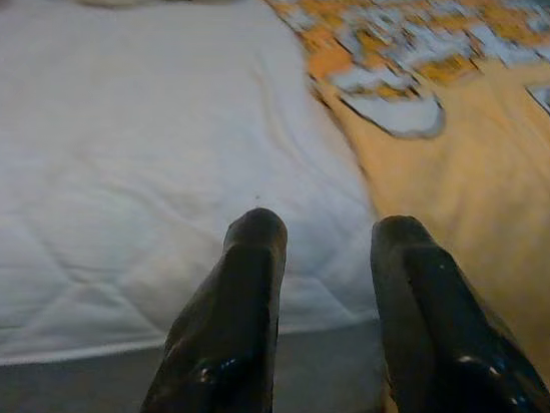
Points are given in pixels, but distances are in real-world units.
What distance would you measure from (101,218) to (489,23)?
0.969 m

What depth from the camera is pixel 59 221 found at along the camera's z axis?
1.352 feet

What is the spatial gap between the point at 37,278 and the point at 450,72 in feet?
2.061

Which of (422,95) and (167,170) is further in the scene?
(422,95)

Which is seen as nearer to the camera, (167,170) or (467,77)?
(167,170)

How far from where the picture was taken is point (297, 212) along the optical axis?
425 millimetres

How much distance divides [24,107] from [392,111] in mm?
513

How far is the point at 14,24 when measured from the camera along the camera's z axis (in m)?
0.979

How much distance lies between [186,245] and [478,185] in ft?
1.027

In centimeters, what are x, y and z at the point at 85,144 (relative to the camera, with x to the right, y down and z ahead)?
(-23.1, -7.5, 50.9)

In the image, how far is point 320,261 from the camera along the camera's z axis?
40.8 centimetres

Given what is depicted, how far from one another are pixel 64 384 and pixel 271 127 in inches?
14.45

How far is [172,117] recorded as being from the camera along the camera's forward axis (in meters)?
0.569

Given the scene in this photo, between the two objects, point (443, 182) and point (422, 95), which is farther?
point (422, 95)

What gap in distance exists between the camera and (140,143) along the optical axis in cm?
51.3

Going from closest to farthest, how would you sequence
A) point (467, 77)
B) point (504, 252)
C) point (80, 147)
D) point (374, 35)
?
point (504, 252), point (80, 147), point (467, 77), point (374, 35)

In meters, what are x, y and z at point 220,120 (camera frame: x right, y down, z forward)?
(-0.074, -0.116, 0.561)

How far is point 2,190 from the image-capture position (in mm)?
437

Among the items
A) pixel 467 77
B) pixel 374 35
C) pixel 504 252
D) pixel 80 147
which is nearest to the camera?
pixel 504 252

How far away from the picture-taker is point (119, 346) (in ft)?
1.267

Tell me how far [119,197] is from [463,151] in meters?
0.384

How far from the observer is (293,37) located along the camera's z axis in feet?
2.880

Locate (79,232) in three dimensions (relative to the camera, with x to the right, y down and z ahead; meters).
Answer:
(-0.189, 0.025, 0.407)
